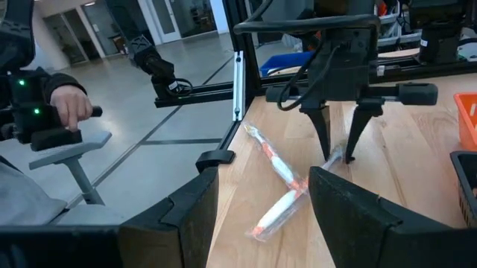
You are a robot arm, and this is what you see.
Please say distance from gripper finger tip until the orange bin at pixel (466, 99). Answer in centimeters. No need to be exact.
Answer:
about 30 centimeters
